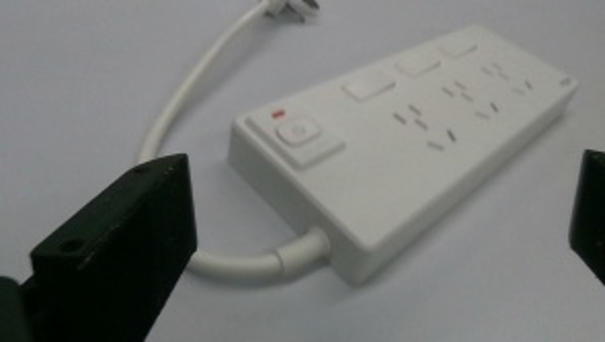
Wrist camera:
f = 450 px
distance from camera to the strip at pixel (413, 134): 21.0 centimeters.
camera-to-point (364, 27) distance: 33.2 centimeters.
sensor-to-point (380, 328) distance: 16.7 centimeters.
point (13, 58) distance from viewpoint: 24.4 centimeters.
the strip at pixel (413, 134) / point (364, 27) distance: 15.2 centimeters.
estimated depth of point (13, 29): 26.3 centimeters.
